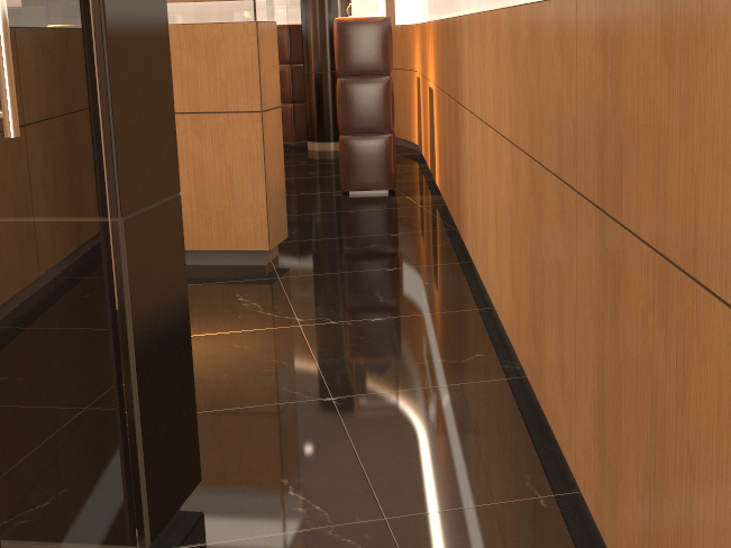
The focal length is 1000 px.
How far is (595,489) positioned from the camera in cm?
257

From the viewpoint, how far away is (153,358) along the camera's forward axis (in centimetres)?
268

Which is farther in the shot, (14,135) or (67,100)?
(67,100)

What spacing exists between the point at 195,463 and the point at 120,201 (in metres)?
0.92

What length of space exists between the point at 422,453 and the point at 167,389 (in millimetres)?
943

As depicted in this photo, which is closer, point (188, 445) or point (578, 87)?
point (578, 87)

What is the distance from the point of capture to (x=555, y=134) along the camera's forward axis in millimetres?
2902

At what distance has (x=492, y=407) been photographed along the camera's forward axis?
368cm

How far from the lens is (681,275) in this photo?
5.78 ft

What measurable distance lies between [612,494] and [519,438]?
1.02 metres

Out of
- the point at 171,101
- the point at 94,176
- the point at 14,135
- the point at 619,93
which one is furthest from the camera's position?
the point at 171,101

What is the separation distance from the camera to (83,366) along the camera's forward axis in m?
2.23

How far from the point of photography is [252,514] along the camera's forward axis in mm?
2952

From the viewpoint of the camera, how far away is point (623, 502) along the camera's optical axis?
227cm

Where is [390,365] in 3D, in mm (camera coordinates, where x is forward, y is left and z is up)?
(4184, -105, -381)

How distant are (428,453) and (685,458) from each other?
5.21 ft

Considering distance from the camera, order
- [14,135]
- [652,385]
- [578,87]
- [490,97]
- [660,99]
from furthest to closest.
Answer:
[490,97] > [578,87] > [652,385] > [660,99] > [14,135]

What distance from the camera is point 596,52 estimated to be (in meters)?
2.33

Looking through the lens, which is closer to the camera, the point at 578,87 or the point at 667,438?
the point at 667,438

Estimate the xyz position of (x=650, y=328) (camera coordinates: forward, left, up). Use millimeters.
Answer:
(1977, -571, -109)

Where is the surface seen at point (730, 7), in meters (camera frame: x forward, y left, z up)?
(1.45, -0.55, 0.40)

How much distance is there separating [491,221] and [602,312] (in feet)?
7.24

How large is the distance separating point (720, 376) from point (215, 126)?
464 centimetres
